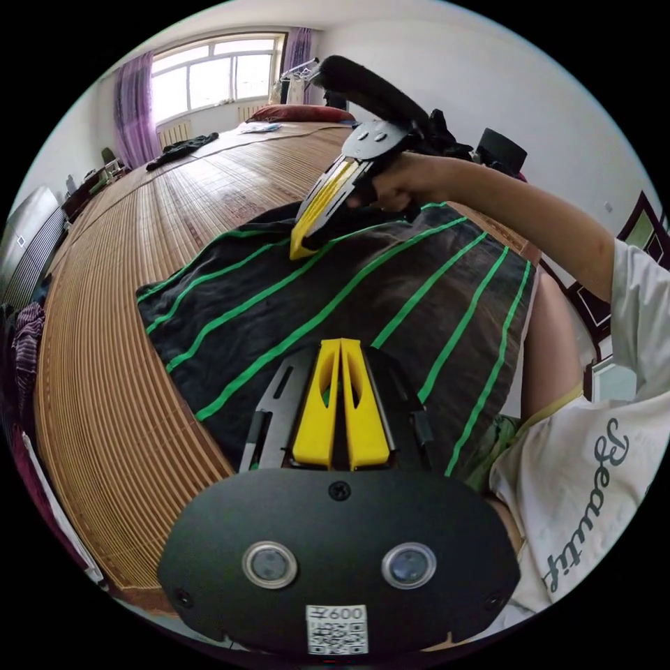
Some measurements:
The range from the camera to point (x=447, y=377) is 8.7 in.
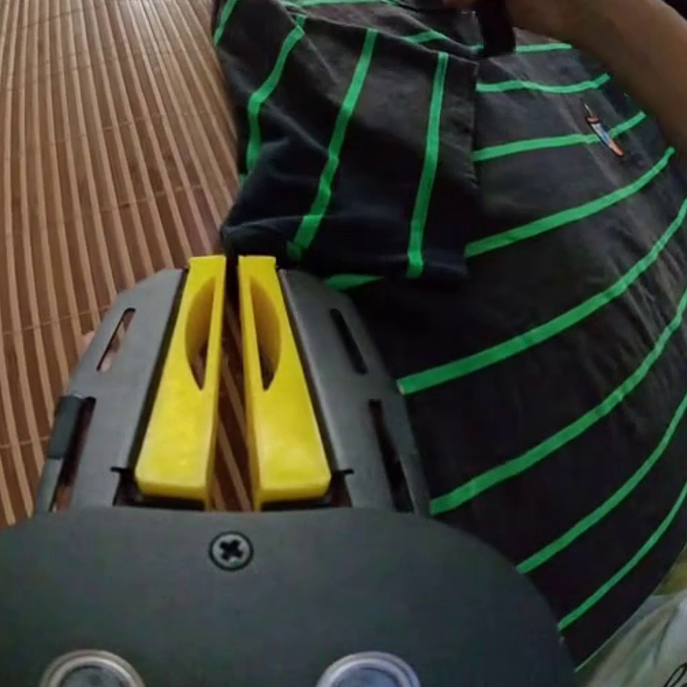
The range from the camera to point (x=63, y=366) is 7.4 in.
